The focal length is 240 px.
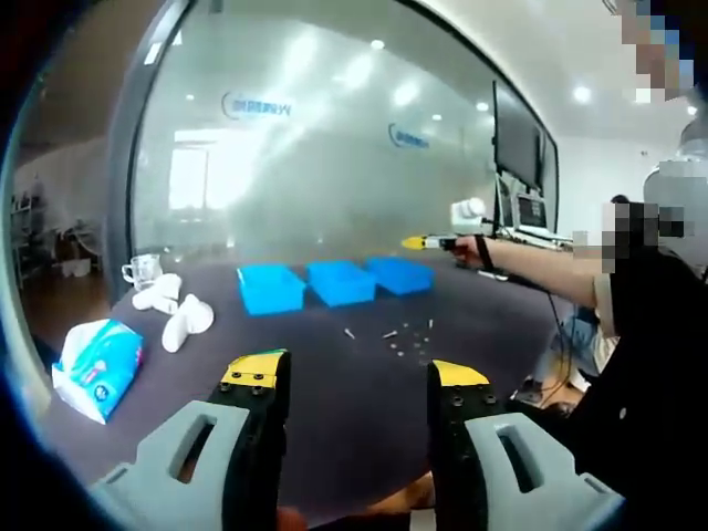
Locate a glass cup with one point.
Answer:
(142,269)

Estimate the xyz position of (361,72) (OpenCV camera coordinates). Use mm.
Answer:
(1, -764, 729)

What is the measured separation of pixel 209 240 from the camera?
62.0cm

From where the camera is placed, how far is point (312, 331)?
1.318 ft

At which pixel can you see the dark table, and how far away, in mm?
(332, 398), 238 mm

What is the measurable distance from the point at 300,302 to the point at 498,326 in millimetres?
421

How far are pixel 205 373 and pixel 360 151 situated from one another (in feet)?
2.705

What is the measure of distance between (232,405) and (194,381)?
25.4cm

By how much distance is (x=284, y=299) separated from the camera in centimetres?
44.1

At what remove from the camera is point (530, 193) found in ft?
3.863

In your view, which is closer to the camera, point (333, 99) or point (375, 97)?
point (333, 99)

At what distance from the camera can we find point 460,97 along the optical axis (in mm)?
1008

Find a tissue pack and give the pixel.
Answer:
(101, 365)

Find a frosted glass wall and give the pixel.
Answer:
(332,145)

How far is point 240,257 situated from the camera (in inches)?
26.76

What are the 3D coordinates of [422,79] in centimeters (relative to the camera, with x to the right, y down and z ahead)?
(30.0, -88.7, 86.7)

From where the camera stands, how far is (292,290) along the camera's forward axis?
0.446 m

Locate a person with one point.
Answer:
[648, 365]

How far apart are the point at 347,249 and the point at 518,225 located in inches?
40.47

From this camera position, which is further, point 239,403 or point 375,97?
point 375,97

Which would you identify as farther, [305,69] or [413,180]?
[413,180]

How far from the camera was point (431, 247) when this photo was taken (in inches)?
19.79
